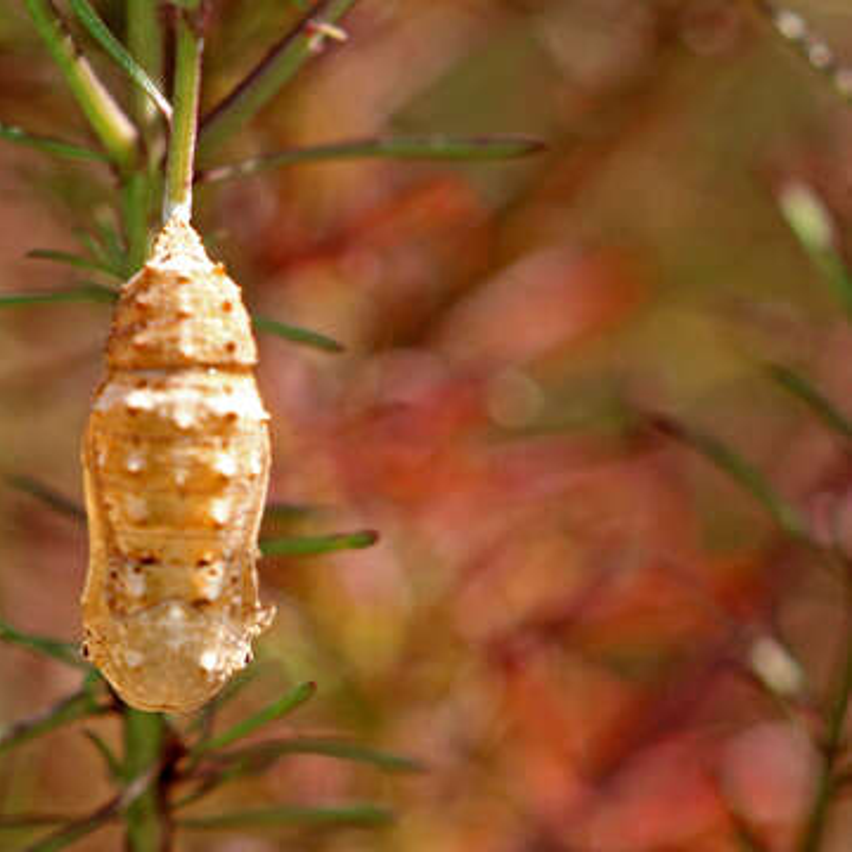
- the tan pupa casing width, estimated: 0.008 m.
- the green stem at (183,119) depth: 0.085 m.
- length (the tan pupa casing): 0.022 m.
